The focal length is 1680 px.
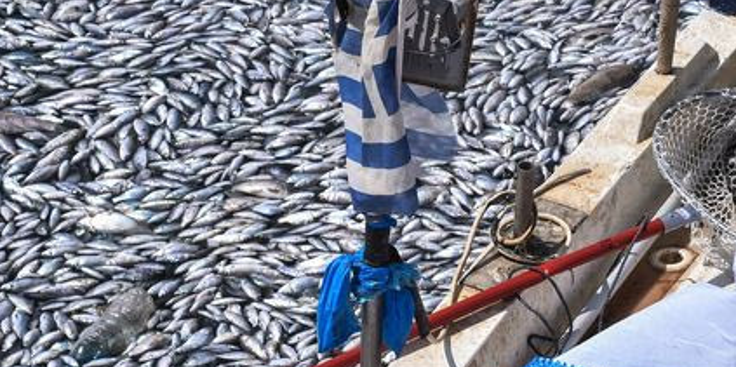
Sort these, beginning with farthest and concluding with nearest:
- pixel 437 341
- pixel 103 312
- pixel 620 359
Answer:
pixel 103 312 → pixel 437 341 → pixel 620 359

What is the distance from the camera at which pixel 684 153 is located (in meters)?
6.65

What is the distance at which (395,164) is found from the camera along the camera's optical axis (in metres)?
4.39

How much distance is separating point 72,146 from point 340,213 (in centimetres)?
136

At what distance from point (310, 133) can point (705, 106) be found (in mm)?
1900

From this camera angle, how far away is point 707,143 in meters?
6.79

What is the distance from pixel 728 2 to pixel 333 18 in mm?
3759

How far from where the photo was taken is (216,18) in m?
8.75

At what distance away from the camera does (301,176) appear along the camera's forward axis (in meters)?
7.44

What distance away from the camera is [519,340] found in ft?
19.2

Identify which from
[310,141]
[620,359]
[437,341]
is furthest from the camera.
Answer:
[310,141]

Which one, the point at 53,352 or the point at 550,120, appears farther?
the point at 550,120

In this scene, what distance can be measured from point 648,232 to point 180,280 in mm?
1895

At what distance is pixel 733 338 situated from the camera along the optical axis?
14.0 ft

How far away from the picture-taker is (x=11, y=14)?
883cm

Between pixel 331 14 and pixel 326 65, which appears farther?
pixel 326 65

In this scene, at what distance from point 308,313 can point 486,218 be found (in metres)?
1.03

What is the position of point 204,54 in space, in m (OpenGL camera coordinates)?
(-0.82, 0.64, -8.41)

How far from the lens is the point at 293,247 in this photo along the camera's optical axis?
6971mm

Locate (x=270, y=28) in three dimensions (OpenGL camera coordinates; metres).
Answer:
(-0.50, 0.80, -8.67)

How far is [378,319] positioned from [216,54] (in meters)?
3.91

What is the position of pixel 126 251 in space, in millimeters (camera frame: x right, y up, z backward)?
(-1003, -281, -6955)
